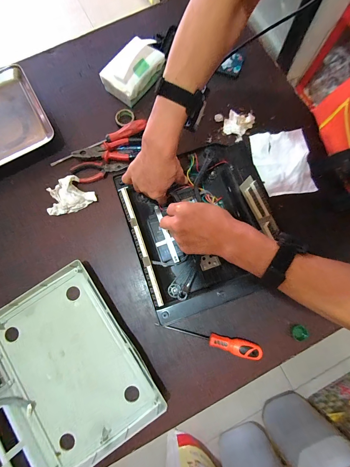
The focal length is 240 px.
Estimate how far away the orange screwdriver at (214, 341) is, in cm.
48.7
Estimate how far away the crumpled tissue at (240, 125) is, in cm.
58.8
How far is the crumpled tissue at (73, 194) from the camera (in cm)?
54.6
